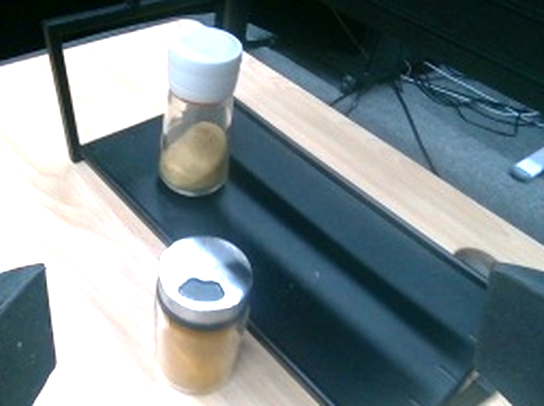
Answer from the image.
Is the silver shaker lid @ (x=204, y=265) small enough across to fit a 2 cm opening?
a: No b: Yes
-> a: No
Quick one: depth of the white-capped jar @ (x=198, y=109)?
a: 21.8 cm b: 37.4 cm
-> b: 37.4 cm
